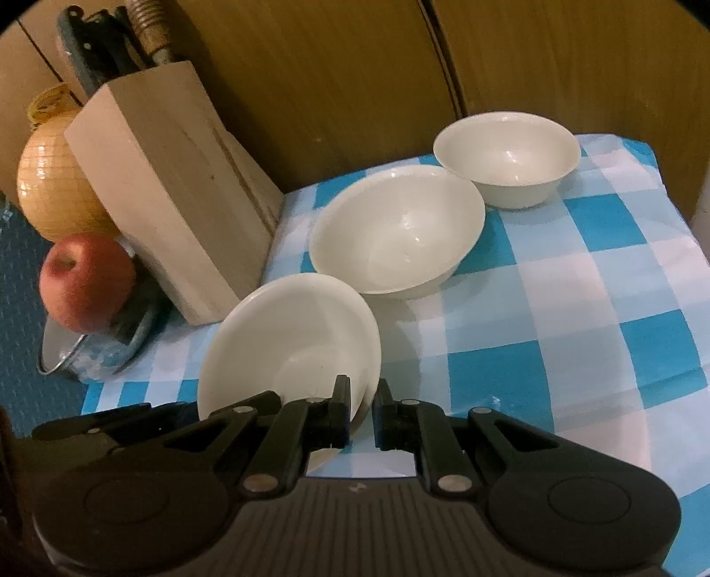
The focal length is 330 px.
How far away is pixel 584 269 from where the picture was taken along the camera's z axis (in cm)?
17.9

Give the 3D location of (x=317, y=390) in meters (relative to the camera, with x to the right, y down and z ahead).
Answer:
(-0.023, 0.046, 0.183)

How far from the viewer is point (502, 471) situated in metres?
0.060

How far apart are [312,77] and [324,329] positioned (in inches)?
9.07

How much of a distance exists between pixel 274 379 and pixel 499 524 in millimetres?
171

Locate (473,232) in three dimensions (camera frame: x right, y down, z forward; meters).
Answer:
(0.066, -0.043, 0.178)

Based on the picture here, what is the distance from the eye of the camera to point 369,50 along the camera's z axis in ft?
0.728

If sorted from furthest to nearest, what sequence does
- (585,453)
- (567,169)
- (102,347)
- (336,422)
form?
(102,347) > (567,169) > (336,422) > (585,453)

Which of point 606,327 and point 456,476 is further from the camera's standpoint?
point 606,327

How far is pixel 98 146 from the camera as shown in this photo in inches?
6.26

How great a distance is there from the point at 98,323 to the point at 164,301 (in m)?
0.120

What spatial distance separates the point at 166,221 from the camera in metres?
0.204

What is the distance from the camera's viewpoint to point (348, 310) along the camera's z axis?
0.166m

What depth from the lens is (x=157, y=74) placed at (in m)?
0.170

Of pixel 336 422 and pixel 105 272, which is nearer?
pixel 336 422

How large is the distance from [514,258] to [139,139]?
26.5 centimetres

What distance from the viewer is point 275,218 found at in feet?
1.068

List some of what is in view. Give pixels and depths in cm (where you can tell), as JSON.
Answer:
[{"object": "small white bowl", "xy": [505, 156], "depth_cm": 24.2}, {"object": "wooden knife block", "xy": [177, 199], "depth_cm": 19.7}, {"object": "yellow onion", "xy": [53, 195]}, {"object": "red apple", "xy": [86, 281], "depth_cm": 17.3}, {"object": "large white bowl", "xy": [395, 231], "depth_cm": 25.0}, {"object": "blue-and-white checked cloth", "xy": [577, 310], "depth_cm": 16.8}]
